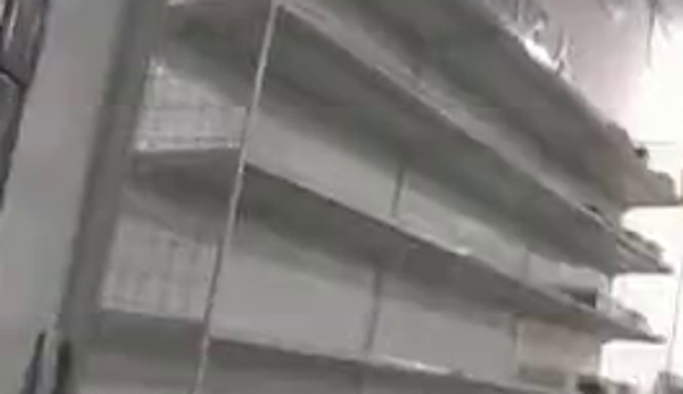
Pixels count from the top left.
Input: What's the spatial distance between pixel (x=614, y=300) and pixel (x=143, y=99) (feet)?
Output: 6.7
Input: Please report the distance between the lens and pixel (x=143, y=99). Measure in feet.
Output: 4.8
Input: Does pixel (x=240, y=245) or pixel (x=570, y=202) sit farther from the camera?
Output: pixel (x=570, y=202)
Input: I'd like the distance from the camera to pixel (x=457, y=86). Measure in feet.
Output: 7.1
